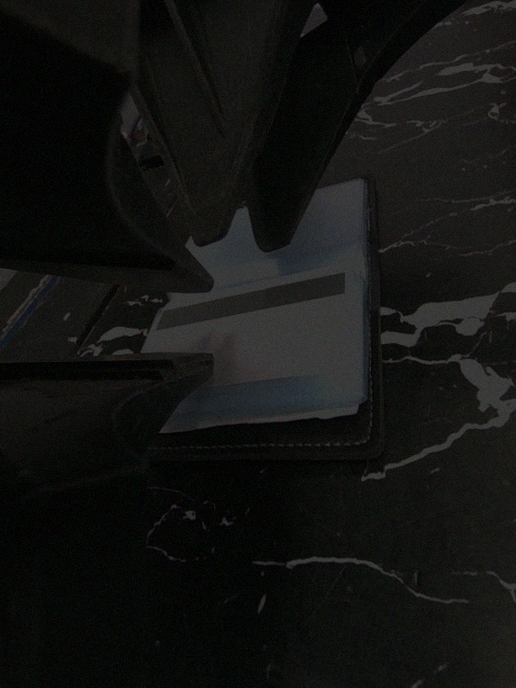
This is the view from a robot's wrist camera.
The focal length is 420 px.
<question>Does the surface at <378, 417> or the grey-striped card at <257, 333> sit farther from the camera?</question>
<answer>The grey-striped card at <257, 333></answer>
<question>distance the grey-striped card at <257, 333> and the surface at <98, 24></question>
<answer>0.132 m</answer>
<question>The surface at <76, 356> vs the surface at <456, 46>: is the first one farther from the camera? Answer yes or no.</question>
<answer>No</answer>
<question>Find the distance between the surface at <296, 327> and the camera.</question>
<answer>0.156 m</answer>
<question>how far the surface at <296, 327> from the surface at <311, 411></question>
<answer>0.036 m</answer>
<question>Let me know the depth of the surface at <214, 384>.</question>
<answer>0.154 m</answer>
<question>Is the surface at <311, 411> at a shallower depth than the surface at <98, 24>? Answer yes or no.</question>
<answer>No</answer>
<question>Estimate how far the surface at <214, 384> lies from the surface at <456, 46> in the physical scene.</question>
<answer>0.312 m</answer>
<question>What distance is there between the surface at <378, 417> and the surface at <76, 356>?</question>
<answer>0.161 m</answer>
